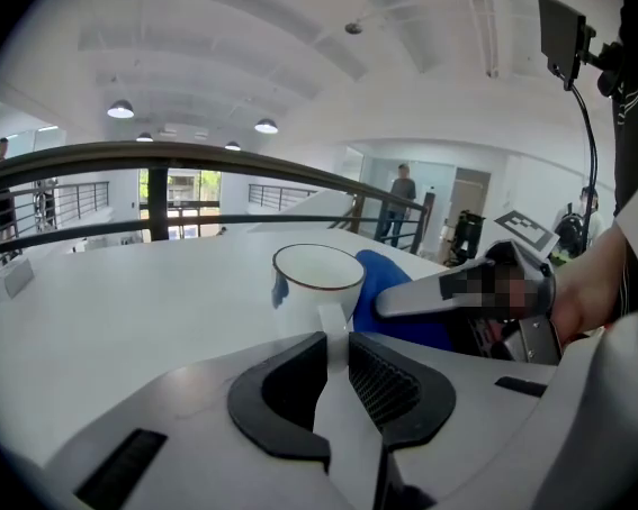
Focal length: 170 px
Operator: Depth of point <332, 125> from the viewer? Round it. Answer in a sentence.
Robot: Relative to the camera, point <332, 125> sits at a depth of 3.27m.
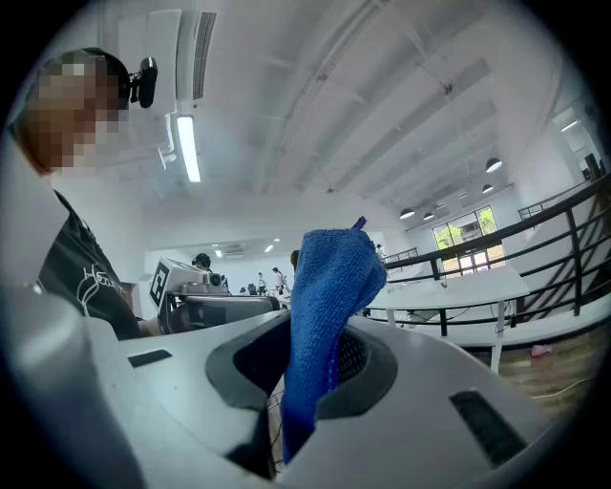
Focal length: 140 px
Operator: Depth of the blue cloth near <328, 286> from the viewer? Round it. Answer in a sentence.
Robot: Relative to the camera, the blue cloth near <328, 286> sits at a depth of 0.08m.
